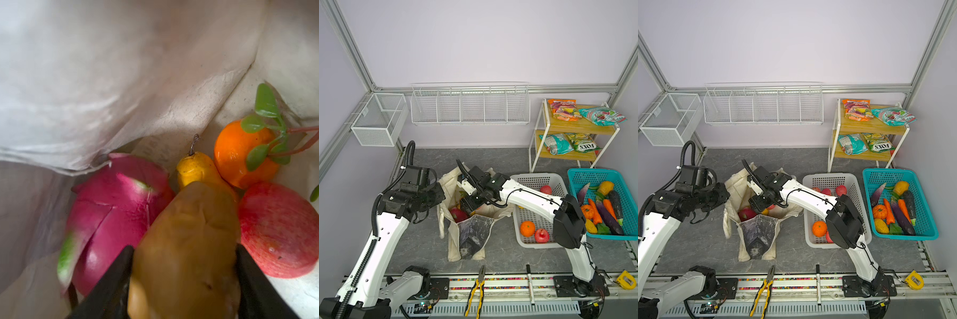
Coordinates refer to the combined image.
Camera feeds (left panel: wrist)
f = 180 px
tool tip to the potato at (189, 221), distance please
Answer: ~24 millimeters.
